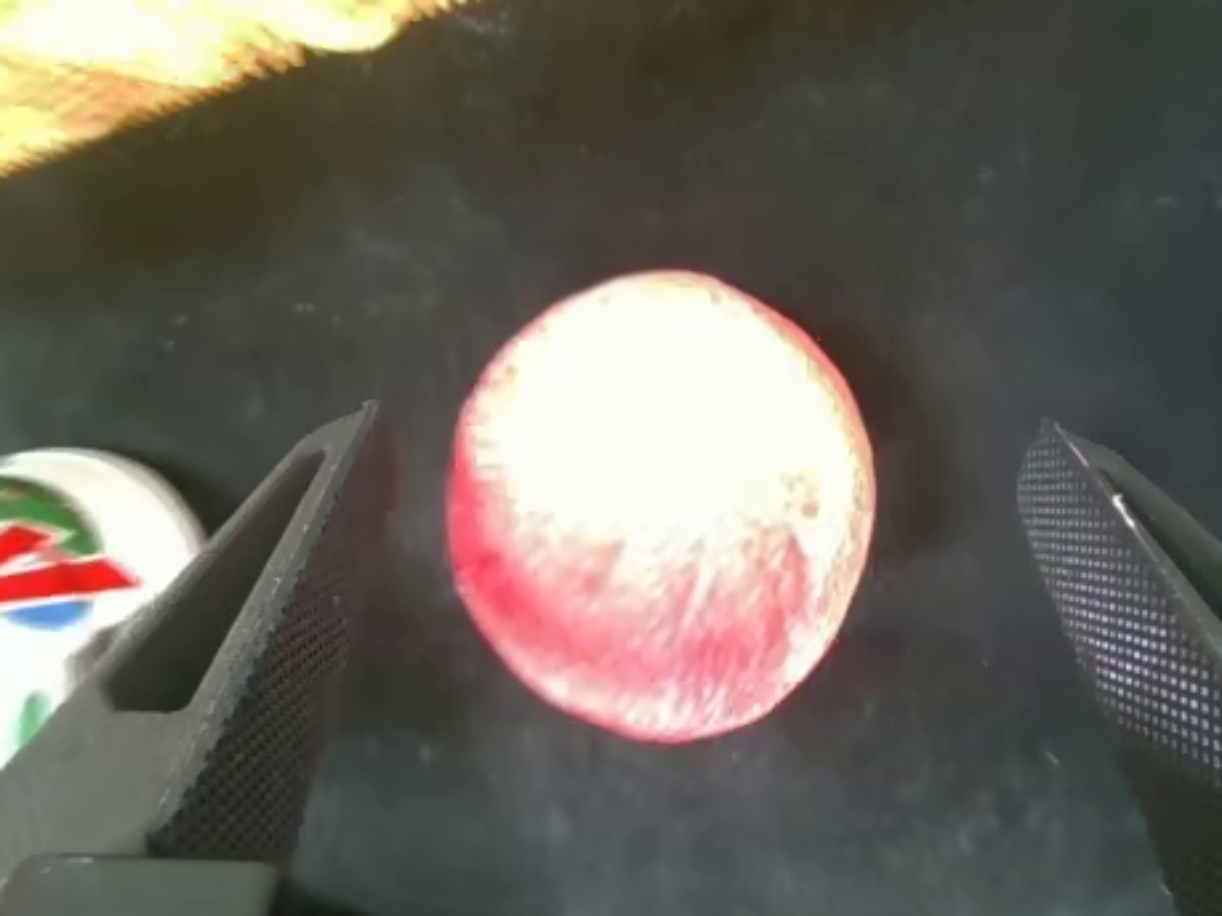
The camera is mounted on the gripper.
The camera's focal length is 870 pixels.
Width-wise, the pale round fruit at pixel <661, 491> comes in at 6 centimetres.
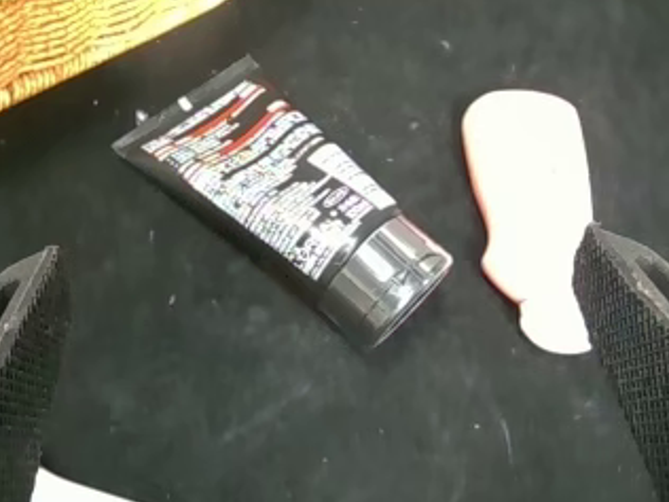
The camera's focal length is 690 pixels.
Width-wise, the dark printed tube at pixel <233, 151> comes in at 5 centimetres.
